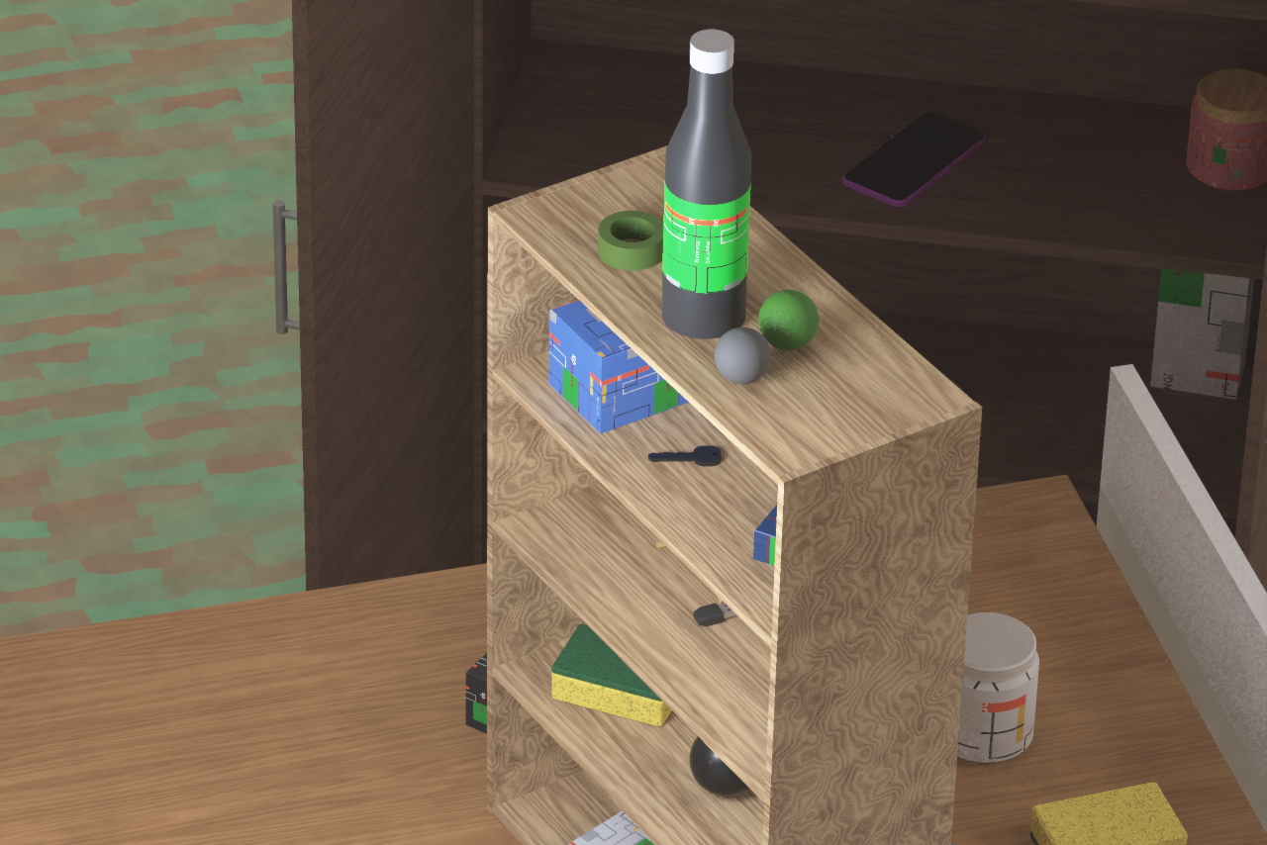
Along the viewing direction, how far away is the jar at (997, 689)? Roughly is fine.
Somewhere near 423 cm.
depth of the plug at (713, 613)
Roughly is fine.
395 cm or so.
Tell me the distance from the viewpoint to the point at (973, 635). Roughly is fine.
I'd say 426 cm.
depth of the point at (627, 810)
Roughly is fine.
Close to 400 cm.
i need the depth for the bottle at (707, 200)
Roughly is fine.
368 cm, roughly.
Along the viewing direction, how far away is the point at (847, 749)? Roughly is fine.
Looks like 381 cm.
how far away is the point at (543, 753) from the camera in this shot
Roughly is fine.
Close to 422 cm.
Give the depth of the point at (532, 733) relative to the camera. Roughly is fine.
Roughly 420 cm from the viewpoint.
